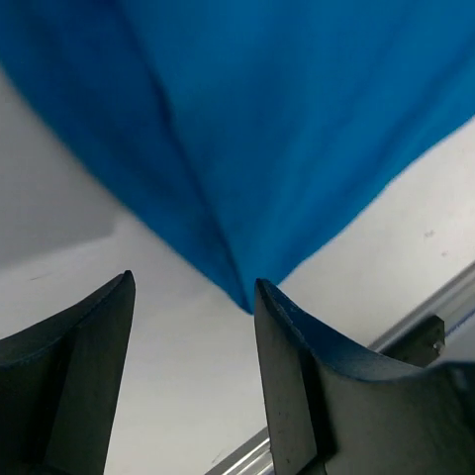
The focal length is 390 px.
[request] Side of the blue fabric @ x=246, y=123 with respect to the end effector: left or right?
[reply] I'd say right.
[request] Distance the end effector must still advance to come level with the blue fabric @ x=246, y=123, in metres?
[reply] Roughly 0.067 m.
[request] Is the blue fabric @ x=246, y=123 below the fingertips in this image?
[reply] No.
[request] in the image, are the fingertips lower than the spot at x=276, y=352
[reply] No.
